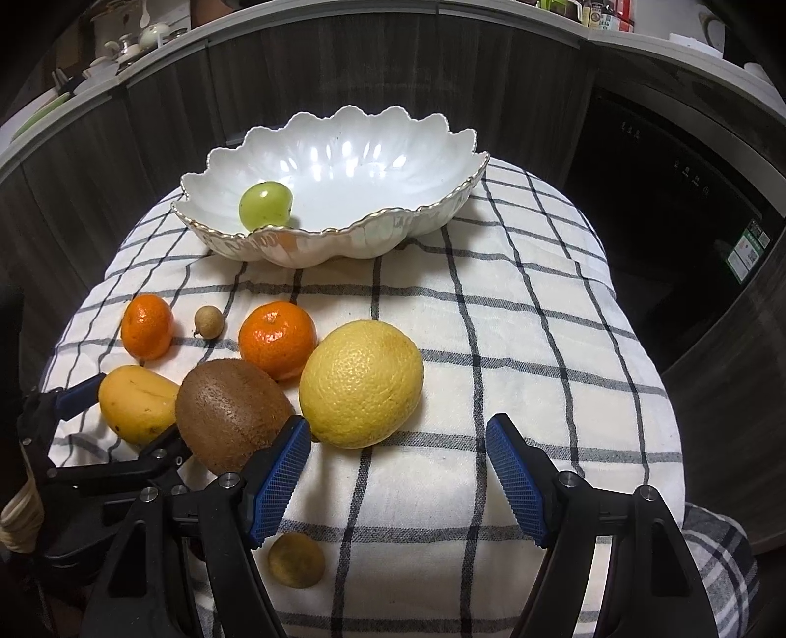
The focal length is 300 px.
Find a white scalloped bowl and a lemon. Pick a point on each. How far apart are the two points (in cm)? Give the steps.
White scalloped bowl: pixel (369, 182), depth ≈ 30.4 cm
Lemon: pixel (361, 382), depth ≈ 12.0 cm
Gap across the image ≈ 18.9 cm
Depth gap = 30.4 - 12.0 = 18.4 cm
Total distance = sqrt(gap across the image^2 + depth gap^2) = sqrt(18.9^2 + 18.4^2) = 26.4 cm
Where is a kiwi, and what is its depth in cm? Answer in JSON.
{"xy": [230, 408], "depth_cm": 11.1}
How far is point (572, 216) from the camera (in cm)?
29.1
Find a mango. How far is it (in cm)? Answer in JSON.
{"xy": [140, 393], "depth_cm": 12.4}
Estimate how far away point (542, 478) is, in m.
0.074
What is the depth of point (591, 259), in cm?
24.7
